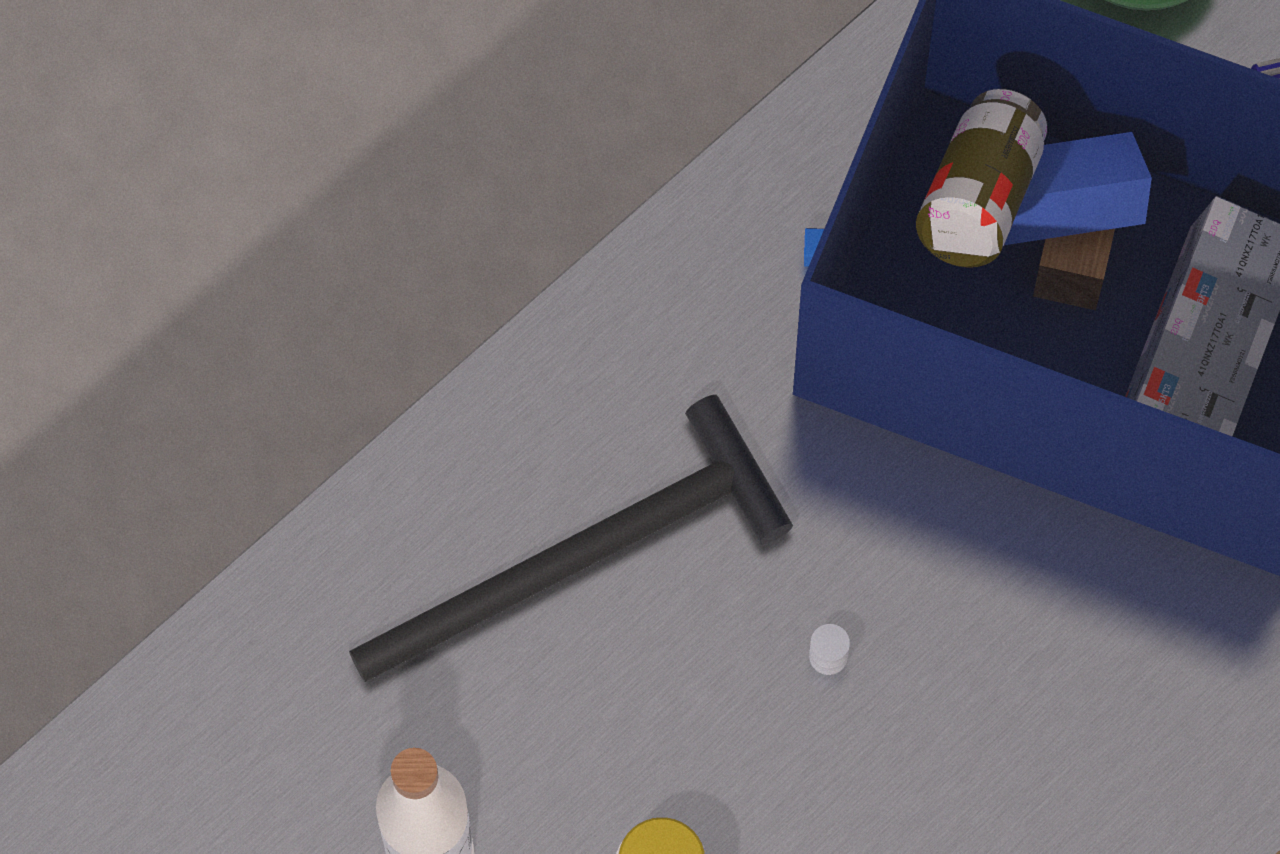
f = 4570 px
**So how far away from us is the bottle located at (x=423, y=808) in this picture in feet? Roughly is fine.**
10

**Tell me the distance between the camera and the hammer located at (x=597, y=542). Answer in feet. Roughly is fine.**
11

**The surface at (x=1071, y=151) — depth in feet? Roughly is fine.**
11

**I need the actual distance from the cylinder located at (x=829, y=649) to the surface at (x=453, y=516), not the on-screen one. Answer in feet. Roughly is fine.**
1

